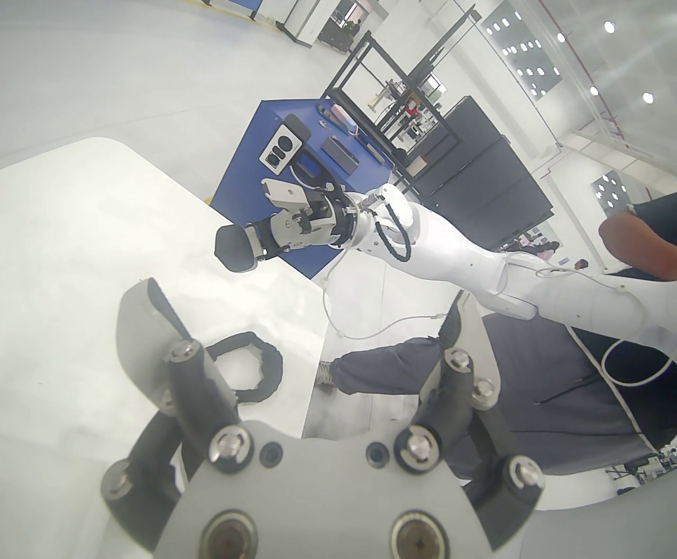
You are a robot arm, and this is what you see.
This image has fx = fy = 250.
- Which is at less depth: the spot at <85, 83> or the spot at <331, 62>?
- the spot at <85, 83>
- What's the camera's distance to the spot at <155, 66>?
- 1.83 m
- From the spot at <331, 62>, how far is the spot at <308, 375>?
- 7.03 m
